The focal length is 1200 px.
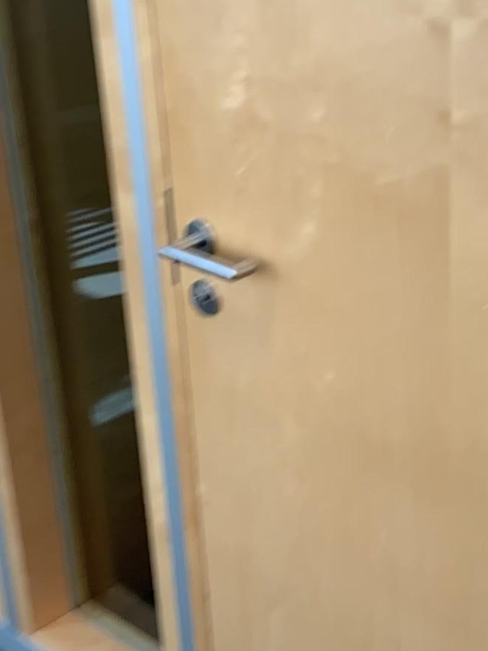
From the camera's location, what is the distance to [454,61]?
1219mm

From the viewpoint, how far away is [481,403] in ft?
4.42

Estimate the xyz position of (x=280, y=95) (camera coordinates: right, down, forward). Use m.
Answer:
(0.04, -0.28, 1.43)

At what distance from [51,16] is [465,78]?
1.11m

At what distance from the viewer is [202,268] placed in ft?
5.44

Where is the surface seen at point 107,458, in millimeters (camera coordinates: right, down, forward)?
(-273, 267, 2437)

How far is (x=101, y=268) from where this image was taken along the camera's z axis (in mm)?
2349

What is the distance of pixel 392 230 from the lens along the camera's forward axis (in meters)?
1.36

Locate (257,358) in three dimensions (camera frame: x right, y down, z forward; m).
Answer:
(0.02, 0.04, 1.63)

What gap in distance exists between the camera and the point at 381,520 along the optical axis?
1542mm

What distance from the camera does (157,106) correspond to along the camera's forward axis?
5.26 ft

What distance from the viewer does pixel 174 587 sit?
1.94 m

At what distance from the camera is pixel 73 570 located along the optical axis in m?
2.50
